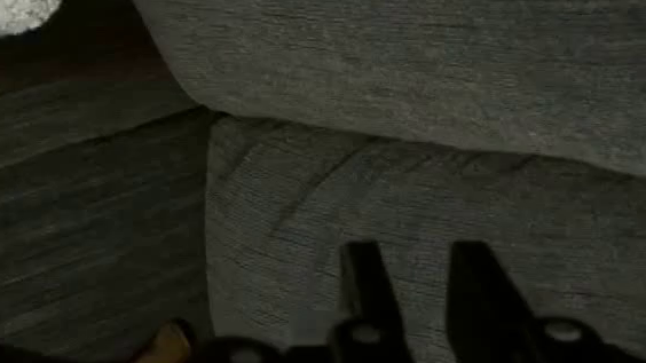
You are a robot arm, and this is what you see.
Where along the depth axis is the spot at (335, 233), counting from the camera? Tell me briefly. From the viewpoint of this photo, the spot at (335, 233) is 27.1 in away.
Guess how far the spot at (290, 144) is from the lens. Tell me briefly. The camera sees the spot at (290, 144) at a depth of 29.0 in.
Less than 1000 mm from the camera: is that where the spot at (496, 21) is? yep
